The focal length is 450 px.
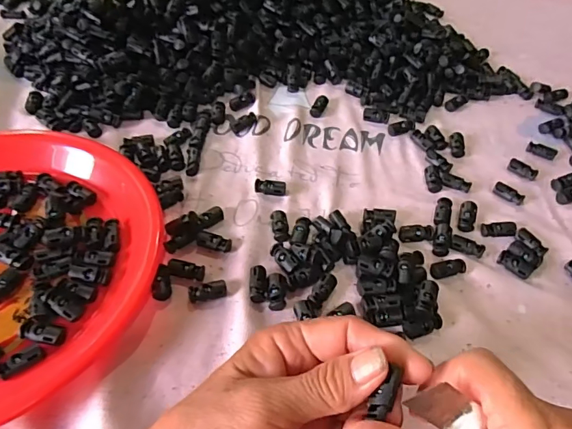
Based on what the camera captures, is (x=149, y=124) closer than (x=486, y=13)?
Yes

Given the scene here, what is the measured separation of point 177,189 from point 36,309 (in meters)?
0.14

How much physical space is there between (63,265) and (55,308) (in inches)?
1.47

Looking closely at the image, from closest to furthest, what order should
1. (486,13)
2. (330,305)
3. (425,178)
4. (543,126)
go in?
(330,305) < (425,178) < (543,126) < (486,13)

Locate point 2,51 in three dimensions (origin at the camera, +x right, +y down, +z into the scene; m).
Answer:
(-0.307, -0.176, 0.514)

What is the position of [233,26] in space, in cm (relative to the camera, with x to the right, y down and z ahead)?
(-5.5, -20.2, 49.9)

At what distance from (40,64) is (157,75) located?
0.12 meters

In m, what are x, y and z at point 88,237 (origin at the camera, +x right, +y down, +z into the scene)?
(-0.150, 0.018, 0.352)

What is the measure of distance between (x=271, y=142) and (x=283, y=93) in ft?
0.26

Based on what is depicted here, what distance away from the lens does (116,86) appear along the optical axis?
0.45 m

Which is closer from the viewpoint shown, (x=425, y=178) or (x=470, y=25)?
(x=425, y=178)

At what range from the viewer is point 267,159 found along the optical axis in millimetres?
426

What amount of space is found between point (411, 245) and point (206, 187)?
0.18m

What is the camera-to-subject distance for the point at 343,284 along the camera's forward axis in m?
0.34

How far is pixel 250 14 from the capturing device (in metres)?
0.51

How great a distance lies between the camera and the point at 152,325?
0.32 meters

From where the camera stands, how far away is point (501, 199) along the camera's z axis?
398mm

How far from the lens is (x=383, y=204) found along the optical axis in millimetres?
394

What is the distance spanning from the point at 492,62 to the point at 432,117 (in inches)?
5.43

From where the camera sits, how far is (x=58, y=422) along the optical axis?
273 mm

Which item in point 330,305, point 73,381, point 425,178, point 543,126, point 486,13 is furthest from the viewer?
point 486,13

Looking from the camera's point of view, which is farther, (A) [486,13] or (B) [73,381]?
(A) [486,13]

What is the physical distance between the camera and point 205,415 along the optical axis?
19.2cm
